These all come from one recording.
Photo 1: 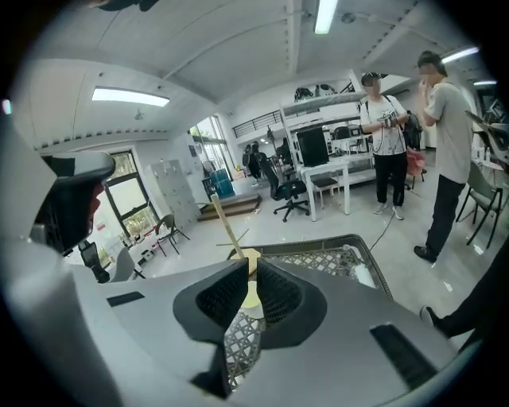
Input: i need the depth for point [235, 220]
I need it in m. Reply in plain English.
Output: From the look of it, point [235, 220] is 2.43 meters from the camera.
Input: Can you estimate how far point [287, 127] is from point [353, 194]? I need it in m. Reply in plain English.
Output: Between point [353, 194] and point [287, 127], the distance is 1.68 meters.
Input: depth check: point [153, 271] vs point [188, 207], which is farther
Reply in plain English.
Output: Of the two, point [153, 271] and point [188, 207], the farther is point [188, 207].
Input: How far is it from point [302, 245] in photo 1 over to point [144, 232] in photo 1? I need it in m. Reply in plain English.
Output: The distance from point [302, 245] in photo 1 to point [144, 232] in photo 1 is 3.43 meters.
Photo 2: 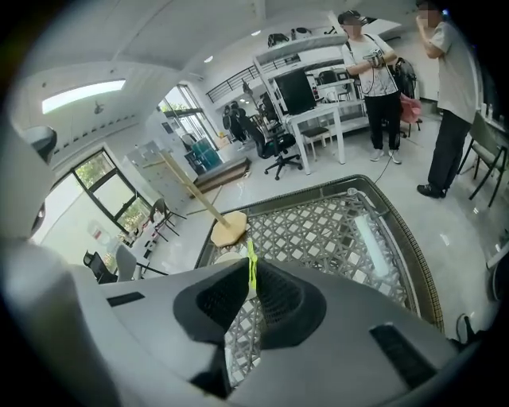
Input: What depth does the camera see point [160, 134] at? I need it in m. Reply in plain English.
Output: The camera is separated from point [160, 134] by 2.80 meters.
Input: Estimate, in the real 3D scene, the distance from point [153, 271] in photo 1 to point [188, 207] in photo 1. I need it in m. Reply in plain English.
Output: In the real scene, point [153, 271] in photo 1 and point [188, 207] in photo 1 are separated by 1.74 meters, point to point.
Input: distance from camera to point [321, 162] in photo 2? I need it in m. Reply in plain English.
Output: The distance from the camera to point [321, 162] in photo 2 comes out to 1.55 meters.
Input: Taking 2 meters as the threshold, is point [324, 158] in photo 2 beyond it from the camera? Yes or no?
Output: No.
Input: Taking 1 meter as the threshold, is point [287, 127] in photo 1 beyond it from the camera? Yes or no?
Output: Yes.
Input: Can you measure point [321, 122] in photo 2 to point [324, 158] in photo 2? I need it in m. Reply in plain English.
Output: In the real scene, point [321, 122] in photo 2 and point [324, 158] in photo 2 are separated by 0.90 meters, point to point.
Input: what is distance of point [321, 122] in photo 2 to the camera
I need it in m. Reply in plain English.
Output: The picture puts point [321, 122] in photo 2 at a depth of 1.83 meters.
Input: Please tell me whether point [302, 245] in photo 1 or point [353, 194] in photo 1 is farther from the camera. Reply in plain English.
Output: Given point [302, 245] in photo 1 and point [353, 194] in photo 1, the farther one from the lens is point [353, 194] in photo 1.
